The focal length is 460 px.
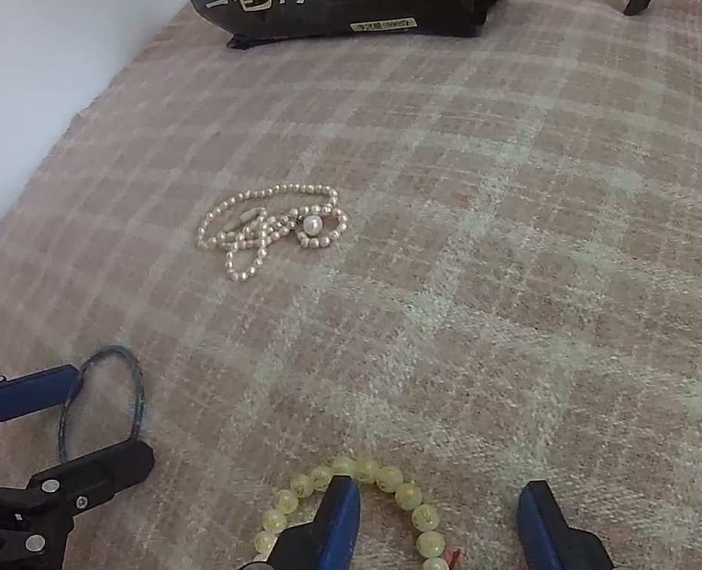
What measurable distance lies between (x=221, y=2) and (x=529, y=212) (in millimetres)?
310

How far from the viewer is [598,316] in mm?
129

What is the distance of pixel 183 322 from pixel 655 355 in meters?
0.18

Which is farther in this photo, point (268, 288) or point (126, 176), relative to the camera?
point (126, 176)

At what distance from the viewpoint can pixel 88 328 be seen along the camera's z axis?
221 millimetres

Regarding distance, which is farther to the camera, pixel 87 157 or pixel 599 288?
pixel 87 157

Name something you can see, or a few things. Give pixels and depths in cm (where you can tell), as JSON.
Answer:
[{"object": "bead bracelet", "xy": [421, 567]}, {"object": "blanket", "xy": [578, 267], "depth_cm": 14.0}]

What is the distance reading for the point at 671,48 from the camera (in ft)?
0.64

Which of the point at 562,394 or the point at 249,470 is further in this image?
the point at 249,470

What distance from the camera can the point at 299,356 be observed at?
6.29 inches

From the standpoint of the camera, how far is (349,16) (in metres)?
0.27

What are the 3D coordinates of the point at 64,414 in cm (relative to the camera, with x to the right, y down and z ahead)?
(-15.0, 5.7, 19.7)

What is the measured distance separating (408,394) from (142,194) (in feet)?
0.72

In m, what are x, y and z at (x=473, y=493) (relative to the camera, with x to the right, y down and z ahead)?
(0.033, 0.057, 0.115)

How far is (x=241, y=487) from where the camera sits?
14.1 centimetres

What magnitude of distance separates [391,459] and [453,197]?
3.99 inches

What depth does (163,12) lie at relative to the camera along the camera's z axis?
0.48 meters

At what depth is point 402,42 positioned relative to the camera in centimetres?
26.3
